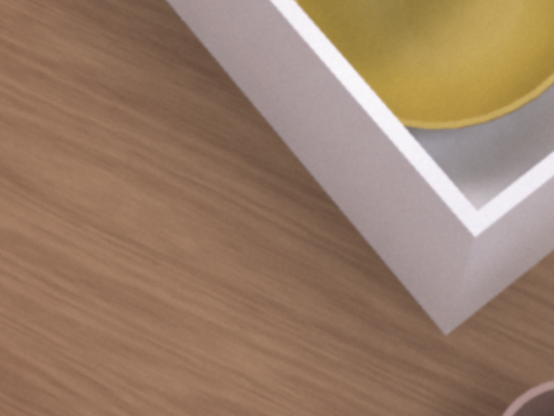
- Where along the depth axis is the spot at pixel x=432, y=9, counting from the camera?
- 59.4 cm
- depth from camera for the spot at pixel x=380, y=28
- 59.9 cm
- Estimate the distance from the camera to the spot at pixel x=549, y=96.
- 58.5 cm
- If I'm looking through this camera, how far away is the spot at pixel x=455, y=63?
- 58.5 cm
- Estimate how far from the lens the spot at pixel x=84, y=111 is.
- 60.6 cm
